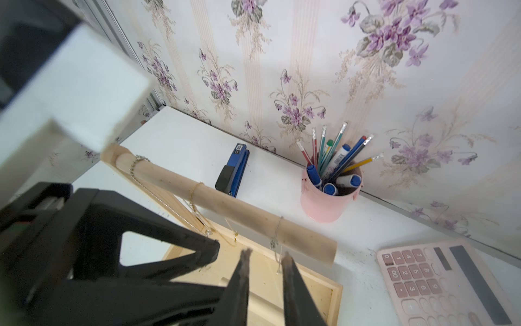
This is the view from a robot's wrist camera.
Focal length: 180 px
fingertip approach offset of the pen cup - 7.8 inches
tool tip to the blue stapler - 12.2 inches
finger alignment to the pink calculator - right 11.4 inches; down 8.3 inches
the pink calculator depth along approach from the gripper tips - 4.6 inches
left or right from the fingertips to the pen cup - right
